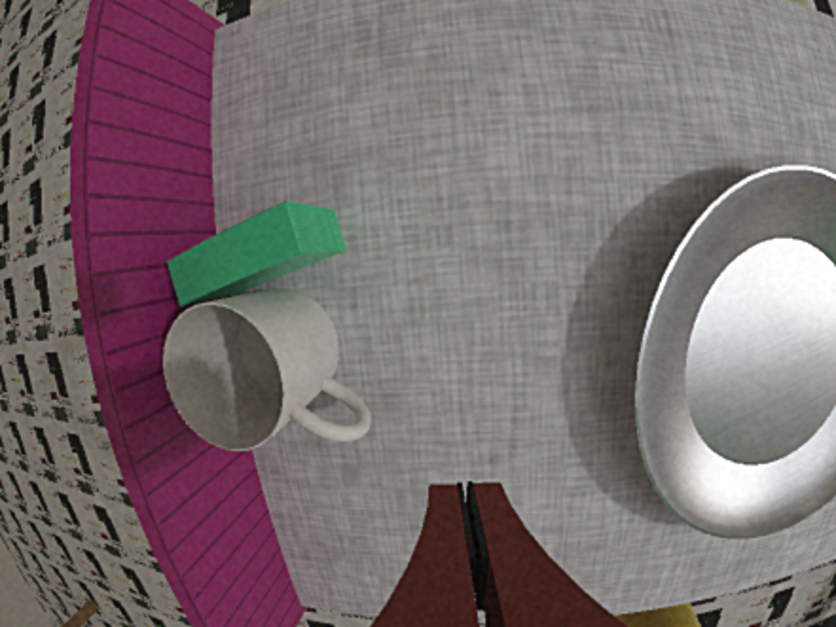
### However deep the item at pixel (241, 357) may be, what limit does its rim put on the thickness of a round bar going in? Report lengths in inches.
Around 3.3 in

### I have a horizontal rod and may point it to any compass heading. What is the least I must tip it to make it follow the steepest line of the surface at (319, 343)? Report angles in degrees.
Around 88°

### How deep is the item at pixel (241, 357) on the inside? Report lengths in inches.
Around 3.3 in

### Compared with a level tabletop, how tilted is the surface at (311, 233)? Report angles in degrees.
Around 90°

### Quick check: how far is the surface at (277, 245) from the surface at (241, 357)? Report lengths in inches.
Around 5.2 in

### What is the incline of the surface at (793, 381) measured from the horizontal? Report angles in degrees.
Around 0°

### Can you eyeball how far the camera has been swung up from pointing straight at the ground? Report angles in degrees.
Around 13°

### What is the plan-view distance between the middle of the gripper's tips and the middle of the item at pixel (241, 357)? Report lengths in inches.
Around 5.6 in

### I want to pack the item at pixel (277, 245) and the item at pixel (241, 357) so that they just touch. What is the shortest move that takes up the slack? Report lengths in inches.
Around 0.2 in

